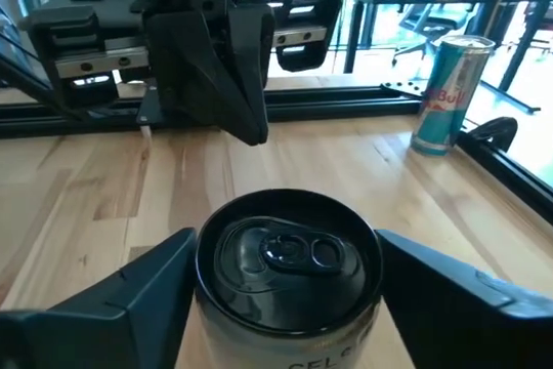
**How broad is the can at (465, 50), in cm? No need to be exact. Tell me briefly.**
The breadth of the can at (465, 50) is about 5 centimeters.

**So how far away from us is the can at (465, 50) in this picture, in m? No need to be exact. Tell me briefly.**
The distance between the lens and the can at (465, 50) is 0.35 meters.

